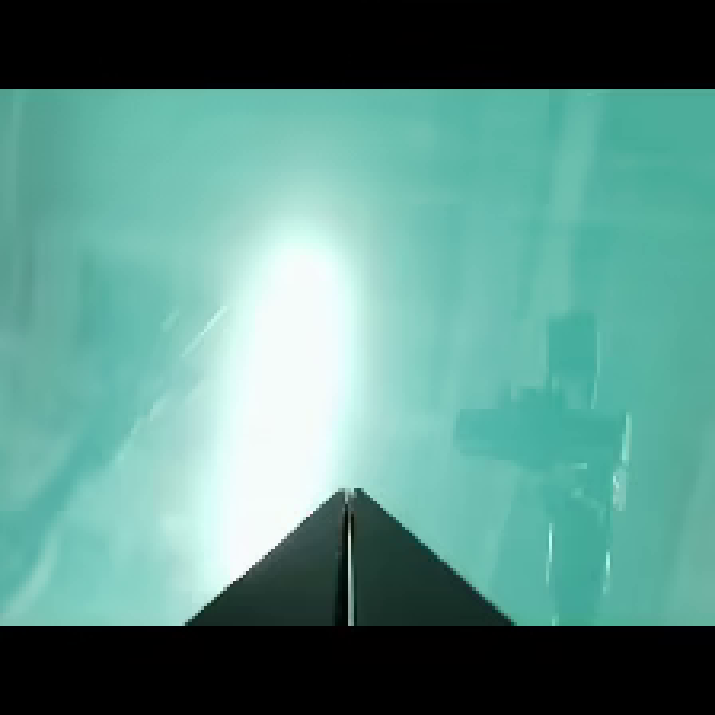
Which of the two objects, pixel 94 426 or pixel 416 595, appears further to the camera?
pixel 94 426

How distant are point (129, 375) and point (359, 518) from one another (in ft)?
0.79

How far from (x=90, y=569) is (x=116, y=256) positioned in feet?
0.53

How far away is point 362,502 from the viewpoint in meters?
0.16

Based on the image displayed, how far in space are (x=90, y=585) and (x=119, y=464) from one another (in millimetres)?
66

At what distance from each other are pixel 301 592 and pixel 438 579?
2.2 centimetres

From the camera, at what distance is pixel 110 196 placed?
14.27 inches

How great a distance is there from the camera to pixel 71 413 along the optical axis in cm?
37.2

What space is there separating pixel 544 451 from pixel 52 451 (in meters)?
0.24

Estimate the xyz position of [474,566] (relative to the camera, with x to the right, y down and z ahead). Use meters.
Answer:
(0.076, 0.079, 0.340)

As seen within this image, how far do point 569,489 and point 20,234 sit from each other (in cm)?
29.6

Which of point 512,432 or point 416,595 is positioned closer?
point 416,595

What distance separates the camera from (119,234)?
36.3cm

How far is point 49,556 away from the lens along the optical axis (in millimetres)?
381

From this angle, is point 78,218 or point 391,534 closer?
point 391,534

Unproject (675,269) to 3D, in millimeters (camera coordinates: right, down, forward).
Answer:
(154, -54, 311)

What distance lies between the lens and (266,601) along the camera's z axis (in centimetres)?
11.2

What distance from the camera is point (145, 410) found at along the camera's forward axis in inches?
14.37

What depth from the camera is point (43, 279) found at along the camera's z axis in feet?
1.22

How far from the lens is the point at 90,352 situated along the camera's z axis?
368mm

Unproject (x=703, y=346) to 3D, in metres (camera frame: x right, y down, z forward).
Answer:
(0.165, -0.021, 0.309)
